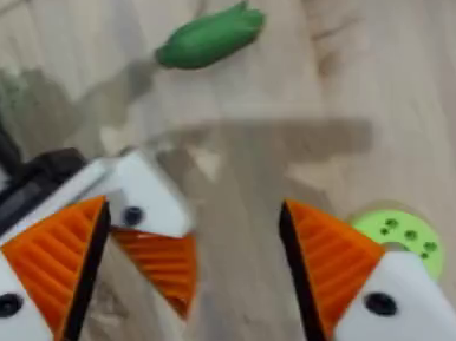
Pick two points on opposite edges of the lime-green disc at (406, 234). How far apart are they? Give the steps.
Actual size ≈ 7.2 cm
Edge pixels: (370, 211), (443, 259)
Size in the image = √((443 − 370)² + (259 − 211)²) = 87 px
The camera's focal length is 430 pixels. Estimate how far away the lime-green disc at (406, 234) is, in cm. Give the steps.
Depth = focal length × actual size ÷ size in the image = 430 × 7.2 ÷ 87 = 35.6 cm
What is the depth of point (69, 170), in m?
0.225
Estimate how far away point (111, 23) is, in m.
0.382
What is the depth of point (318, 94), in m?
0.373
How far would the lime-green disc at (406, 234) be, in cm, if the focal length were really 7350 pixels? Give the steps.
Depth = focal length × actual size ÷ size in the image = 7350 × 7.2 ÷ 87 = 608.3 cm
